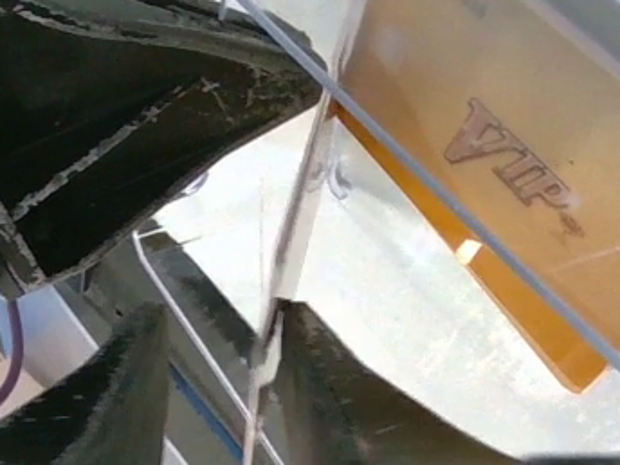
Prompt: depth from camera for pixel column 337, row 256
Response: Its depth is about 24.3 centimeters.

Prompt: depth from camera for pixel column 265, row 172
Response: Its depth is about 25.0 centimeters.

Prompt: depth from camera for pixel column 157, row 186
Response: Its depth is about 17.1 centimeters.

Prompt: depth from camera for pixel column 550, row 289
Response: Its depth is about 14.9 centimeters.

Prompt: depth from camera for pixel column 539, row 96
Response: Its depth is about 15.0 centimeters.

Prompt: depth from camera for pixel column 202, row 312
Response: Its depth is about 32.8 centimeters.

